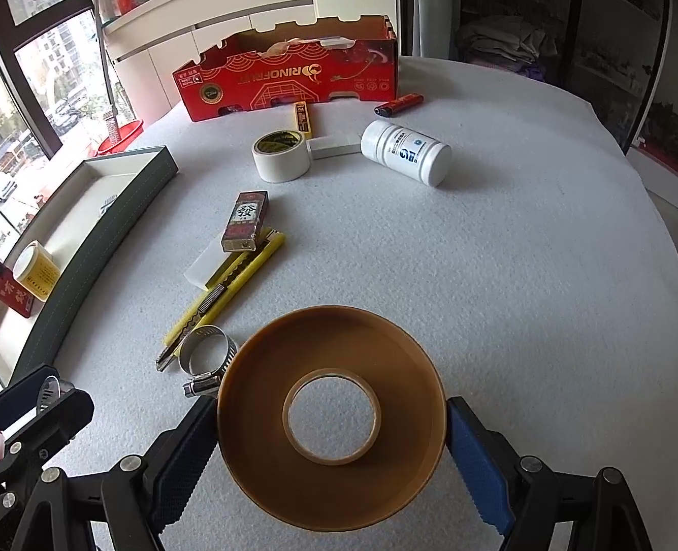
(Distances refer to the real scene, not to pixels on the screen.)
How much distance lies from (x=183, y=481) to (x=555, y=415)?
0.611 feet

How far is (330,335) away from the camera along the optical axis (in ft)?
0.38

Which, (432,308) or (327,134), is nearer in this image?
(432,308)

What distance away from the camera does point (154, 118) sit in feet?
4.49

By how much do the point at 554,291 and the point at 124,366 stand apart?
30.7cm

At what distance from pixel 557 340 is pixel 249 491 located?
0.19m

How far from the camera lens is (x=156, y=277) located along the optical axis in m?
0.22

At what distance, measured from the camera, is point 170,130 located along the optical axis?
0.39 m

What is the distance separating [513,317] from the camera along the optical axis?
175 millimetres

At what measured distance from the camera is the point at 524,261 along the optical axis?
0.20 meters

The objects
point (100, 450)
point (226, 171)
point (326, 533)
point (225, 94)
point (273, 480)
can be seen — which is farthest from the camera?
point (225, 94)

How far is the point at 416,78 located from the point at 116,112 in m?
1.49

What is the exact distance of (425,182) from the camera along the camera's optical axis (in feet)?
0.78

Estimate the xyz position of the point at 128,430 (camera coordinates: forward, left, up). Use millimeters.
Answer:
(149, 136, -95)

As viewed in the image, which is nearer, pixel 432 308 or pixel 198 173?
pixel 432 308

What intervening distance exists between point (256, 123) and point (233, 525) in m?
0.40

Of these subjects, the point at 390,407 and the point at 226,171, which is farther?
the point at 226,171

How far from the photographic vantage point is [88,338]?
0.628 ft

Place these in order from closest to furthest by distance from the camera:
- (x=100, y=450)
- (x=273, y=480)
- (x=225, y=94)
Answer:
(x=273, y=480) < (x=100, y=450) < (x=225, y=94)

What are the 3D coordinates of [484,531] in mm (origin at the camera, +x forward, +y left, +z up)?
(105, -76, -126)

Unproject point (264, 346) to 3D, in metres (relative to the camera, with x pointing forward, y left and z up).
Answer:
(0.112, 0.028, -0.026)

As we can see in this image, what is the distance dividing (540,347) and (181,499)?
198mm

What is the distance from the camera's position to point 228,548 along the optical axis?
0.11 meters
